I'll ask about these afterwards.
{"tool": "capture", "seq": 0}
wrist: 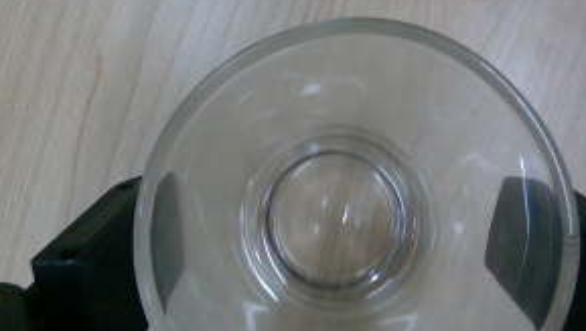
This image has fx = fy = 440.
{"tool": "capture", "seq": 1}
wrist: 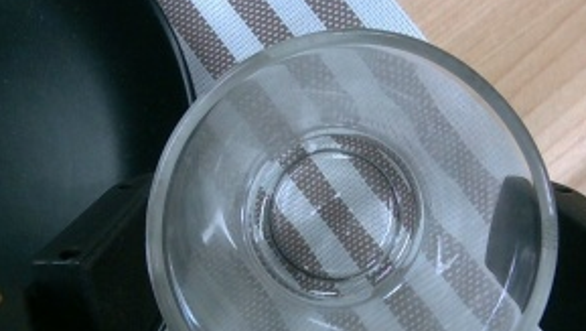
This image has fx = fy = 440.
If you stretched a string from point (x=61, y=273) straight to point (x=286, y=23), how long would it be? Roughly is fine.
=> I get 13 cm.
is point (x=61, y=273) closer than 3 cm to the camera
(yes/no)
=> No
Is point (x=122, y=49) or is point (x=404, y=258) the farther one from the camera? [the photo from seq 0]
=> Looks like point (x=122, y=49).
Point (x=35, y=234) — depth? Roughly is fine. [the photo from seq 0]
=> 17 cm from the camera.
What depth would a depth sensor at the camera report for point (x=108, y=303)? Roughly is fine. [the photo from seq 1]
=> 7 cm.
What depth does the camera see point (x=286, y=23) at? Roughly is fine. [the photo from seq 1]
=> About 17 cm from the camera.
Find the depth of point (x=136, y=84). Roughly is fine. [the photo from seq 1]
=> Somewhere near 16 cm.
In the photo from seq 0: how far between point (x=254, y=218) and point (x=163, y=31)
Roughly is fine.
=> I'd say 8 cm.
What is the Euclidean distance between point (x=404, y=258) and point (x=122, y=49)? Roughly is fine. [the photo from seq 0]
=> Roughly 13 cm.
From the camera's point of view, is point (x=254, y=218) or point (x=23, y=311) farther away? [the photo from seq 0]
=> Point (x=254, y=218) is more distant.
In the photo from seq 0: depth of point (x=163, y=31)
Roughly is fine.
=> Roughly 17 cm from the viewpoint.
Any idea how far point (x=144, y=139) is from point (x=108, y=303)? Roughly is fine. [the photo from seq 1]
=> It comes to 10 cm.
